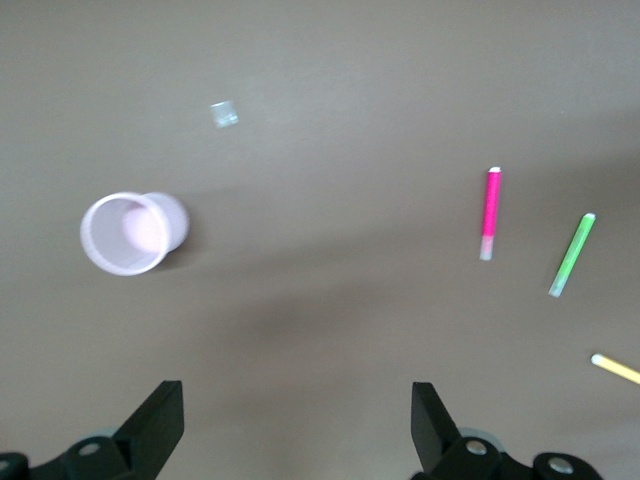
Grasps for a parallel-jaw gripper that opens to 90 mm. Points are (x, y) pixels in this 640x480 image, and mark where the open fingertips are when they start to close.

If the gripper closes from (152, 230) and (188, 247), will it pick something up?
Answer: Yes

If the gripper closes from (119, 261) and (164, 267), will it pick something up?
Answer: No

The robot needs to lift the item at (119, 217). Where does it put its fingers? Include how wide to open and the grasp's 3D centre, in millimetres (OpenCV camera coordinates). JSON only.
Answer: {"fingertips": [[137, 243], [146, 285]], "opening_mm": 52, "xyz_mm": [-216, 24, 461]}

